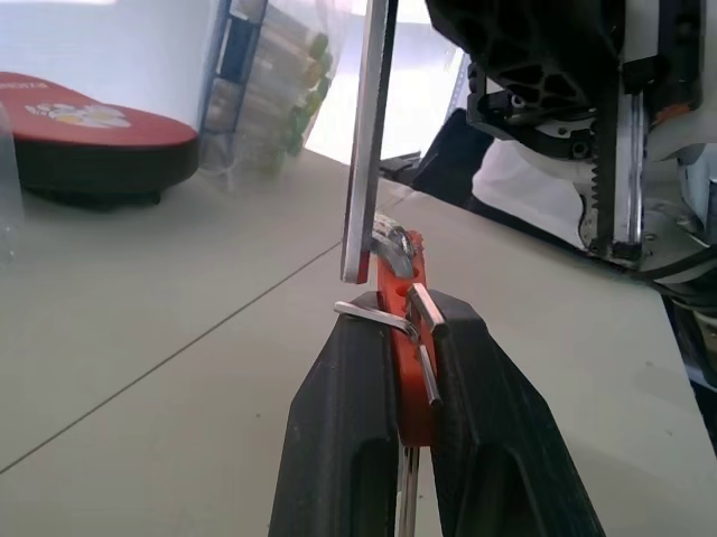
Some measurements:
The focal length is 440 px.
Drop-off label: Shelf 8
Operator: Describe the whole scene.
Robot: Two black gripper fingers pinch an orange-red piece with bent metal parts over a pale surface crossed by a thin dark line. A rounded object with a red top and a white flower design sits at the left, near clear plastic packaging. Black and white machinery fills the upper right.
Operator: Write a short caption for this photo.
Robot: A robot gripper grasping an orange-red piece with metal parts.
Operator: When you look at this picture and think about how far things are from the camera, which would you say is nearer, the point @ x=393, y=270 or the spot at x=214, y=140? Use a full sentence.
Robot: Of the point @ x=393, y=270 and the spot at x=214, y=140, the camera is closer to the point @ x=393, y=270.
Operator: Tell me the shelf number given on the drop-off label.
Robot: Shelf 8
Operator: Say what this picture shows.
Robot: A black gripper holds a small orange-red piece with metal parts above a pale tabletop, with other machinery to the right.
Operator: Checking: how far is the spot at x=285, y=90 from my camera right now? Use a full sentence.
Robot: The range from the camera to the spot at x=285, y=90 is 22.6 inches.
